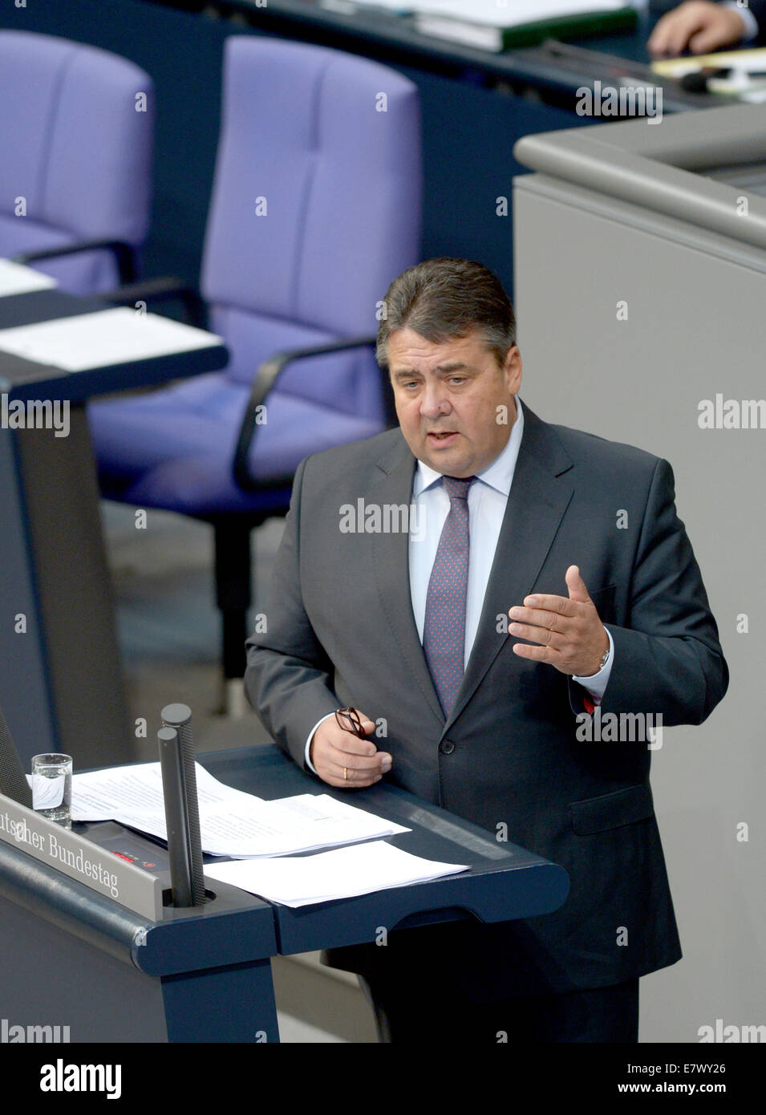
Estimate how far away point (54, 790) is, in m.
4.324
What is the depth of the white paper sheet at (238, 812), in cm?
437.9
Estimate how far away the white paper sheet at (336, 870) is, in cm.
401.6
